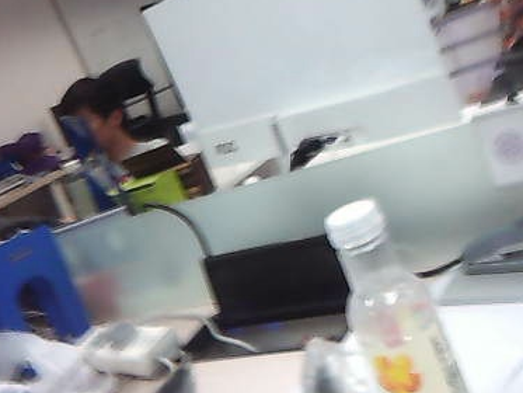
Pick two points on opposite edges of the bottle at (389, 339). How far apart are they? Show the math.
True size ≈ 5.8 cm
Edges: (363, 351), (437, 318)
Size in the image = √((437 - 363)² + (351 - 318)²) = 81 px
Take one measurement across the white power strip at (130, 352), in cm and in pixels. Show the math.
True size ≈ 6.2 cm
Edges: (128, 375), (133, 325)
Size in the image = √((133 - 128)² + (375 - 325)²) = 50 px
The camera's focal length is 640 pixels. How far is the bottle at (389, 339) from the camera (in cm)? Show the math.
Distance = focal length · true size / size in the image = 640 · 5.8 / 81 = 45.8 cm
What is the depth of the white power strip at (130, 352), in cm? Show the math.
Distance = focal length · true size / size in the image = 640 · 6.2 / 50 = 79.4 cm
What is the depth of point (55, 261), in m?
1.023
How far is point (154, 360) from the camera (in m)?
0.781
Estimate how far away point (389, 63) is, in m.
0.876
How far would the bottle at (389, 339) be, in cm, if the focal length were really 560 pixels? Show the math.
Distance = focal length · true size / size in the image = 560 · 5.8 / 81 = 40.1 cm
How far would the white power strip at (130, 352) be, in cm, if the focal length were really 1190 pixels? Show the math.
Distance = focal length · true size / size in the image = 1190 · 6.2 / 50 = 147.6 cm
